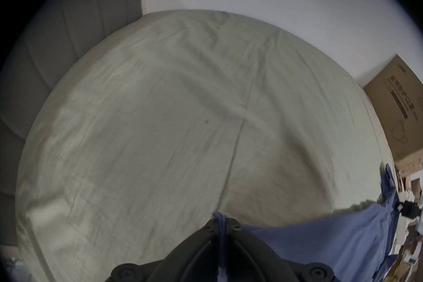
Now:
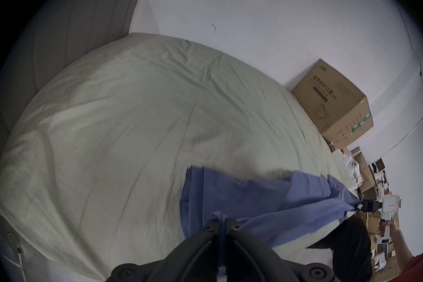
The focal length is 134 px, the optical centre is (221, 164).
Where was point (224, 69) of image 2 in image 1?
[290, 58]
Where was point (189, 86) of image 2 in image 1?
[209, 136]
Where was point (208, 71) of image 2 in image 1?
[262, 66]
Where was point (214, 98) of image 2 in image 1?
[275, 175]
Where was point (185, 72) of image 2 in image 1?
[207, 76]
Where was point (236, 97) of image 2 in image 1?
[322, 145]
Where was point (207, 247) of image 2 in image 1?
on the gripper
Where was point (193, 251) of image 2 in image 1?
on the gripper
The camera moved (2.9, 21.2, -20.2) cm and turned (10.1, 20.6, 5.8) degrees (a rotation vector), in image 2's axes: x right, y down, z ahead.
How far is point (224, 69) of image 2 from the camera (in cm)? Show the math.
Match in image 1: (290, 58)
Lens distortion: too large to triangulate
Depth by eye ≈ 52.2 cm
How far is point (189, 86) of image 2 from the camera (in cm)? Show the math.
Match in image 1: (209, 136)
Lens distortion: too large to triangulate
Depth by eye ≈ 32.3 cm
